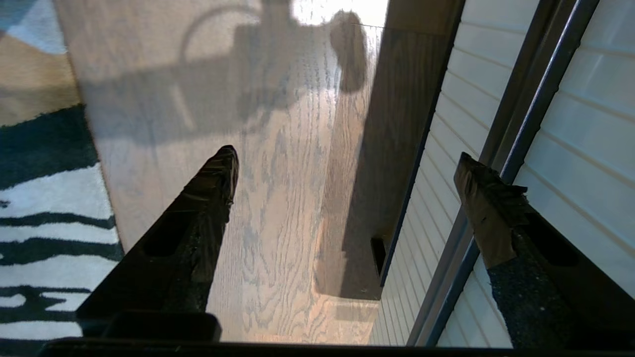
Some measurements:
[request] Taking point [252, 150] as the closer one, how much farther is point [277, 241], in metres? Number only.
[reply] 0.084
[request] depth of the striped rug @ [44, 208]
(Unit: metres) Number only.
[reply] 0.508
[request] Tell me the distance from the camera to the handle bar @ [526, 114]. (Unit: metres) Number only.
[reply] 0.168
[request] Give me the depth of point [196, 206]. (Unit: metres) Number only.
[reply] 0.096
